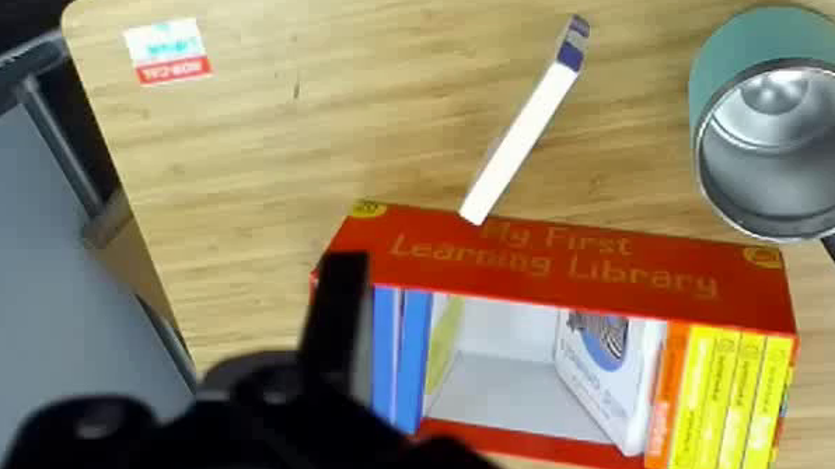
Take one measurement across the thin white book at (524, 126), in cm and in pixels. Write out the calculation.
Physical size ≈ 12.5 cm
Opposite edges: (468, 220), (587, 25)
Apparent size = sqrt((587 - 468)^2 + (220 - 25)^2) = 228 px
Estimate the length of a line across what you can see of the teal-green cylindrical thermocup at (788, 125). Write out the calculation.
Physical size ≈ 12.2 cm
Opposite edges: (788, 7), (788, 241)
Apparent size = 241 - 7 = 234 px
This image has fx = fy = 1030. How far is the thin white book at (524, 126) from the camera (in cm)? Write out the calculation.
Distance = focal length * physical size / apparent size = 1030 * 12.5 / 228 = 56.5 cm
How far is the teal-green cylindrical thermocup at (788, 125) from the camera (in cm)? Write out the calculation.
Distance = focal length * physical size / apparent size = 1030 * 12.2 / 234 = 53.7 cm
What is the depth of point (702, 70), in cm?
54.8
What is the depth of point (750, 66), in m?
0.479
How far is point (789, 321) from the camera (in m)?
0.551
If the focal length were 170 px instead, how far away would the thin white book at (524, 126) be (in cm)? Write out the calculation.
Distance = focal length * physical size / apparent size = 170 * 12.5 / 228 = 9.3 cm
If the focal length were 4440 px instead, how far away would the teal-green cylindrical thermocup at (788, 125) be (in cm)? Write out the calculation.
Distance = focal length * physical size / apparent size = 4440 * 12.2 / 234 = 231.5 cm
